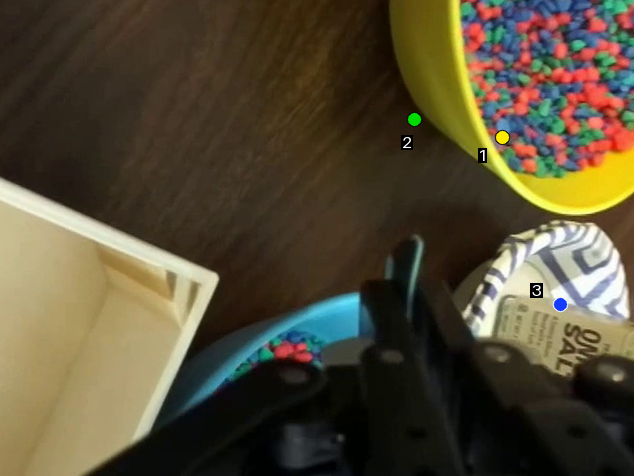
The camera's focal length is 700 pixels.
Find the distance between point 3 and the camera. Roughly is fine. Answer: Roughly 0.35 meters.
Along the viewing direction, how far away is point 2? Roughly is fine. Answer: Roughly 0.33 meters.
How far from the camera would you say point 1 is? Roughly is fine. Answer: Roughly 0.32 meters.
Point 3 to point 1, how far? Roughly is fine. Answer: Roughly 0.09 meters.
